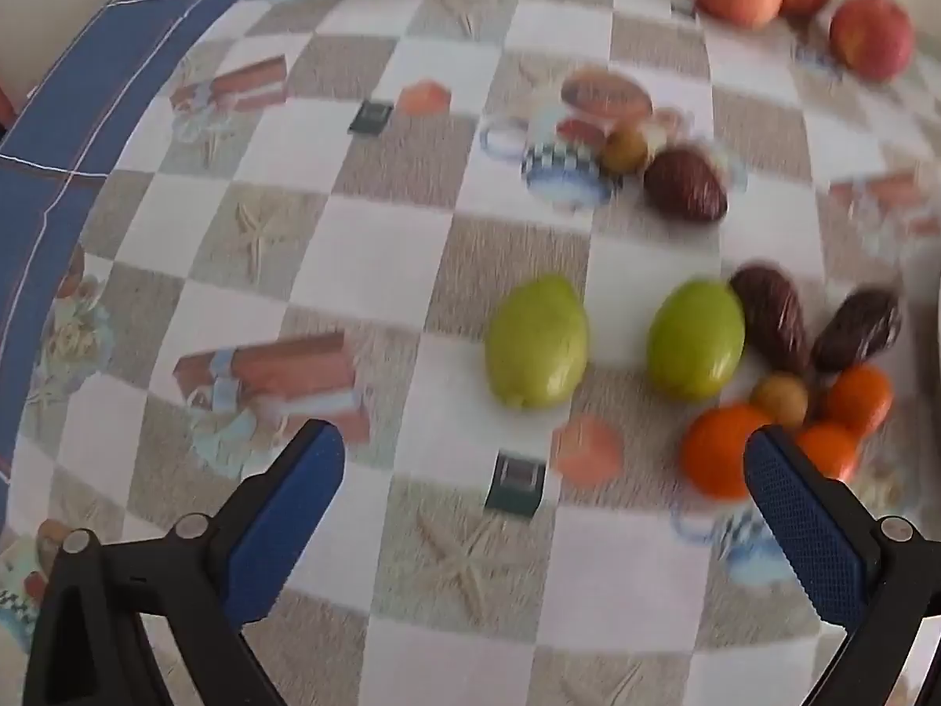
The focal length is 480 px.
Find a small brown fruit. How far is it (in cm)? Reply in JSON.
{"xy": [681, 185], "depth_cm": 21.1}
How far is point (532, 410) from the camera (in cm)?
18.5
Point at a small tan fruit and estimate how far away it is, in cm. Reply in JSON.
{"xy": [782, 397], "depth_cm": 17.5}
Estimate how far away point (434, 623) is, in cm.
14.7
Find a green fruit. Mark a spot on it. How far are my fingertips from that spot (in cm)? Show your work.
Where the fingertips would meet: at (538, 407), depth ~ 13.1 cm
Green fruit: at (538, 330), depth ~ 16.6 cm
Ahead = object depth - fingertip depth = 16.6 - 13.1 = 3.5 cm
Right of the fingertips ~ 0.0 cm
Down from the fingertips ~ -1.8 cm
Distance = sqrt(ahead**2 + right**2 + down**2) = sqrt(3.5**2 + 0.0**2 + (-1.8)**2) = 3.9 cm
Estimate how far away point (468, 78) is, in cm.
25.5
